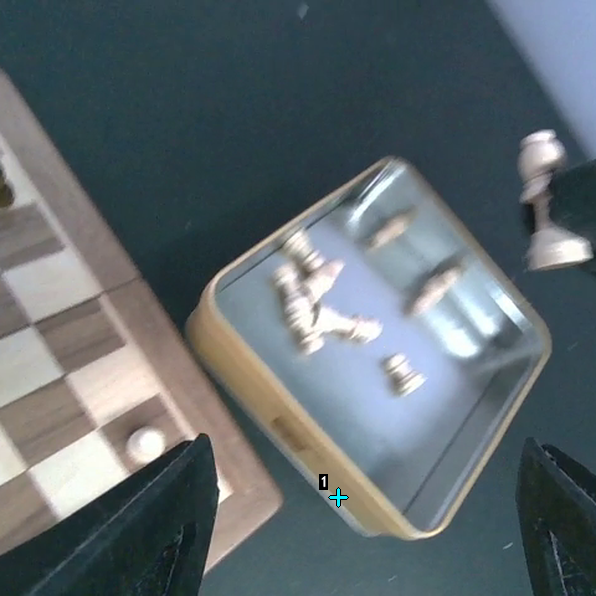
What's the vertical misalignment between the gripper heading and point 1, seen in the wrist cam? 6.0 inches down in the tool frame.
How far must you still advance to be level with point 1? 5.2 inches or so.
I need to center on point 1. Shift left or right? That's left.
